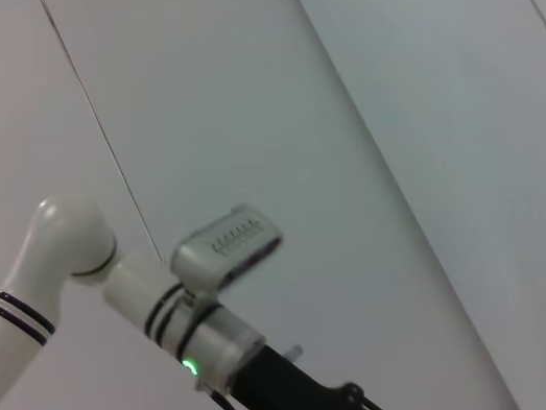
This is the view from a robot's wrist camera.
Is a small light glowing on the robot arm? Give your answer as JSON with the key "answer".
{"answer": "yes"}
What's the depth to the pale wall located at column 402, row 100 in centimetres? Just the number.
94.9
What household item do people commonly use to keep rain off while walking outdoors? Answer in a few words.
An umbrella
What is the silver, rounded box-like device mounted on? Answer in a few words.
On the robot arm
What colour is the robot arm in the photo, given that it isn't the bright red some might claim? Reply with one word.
White
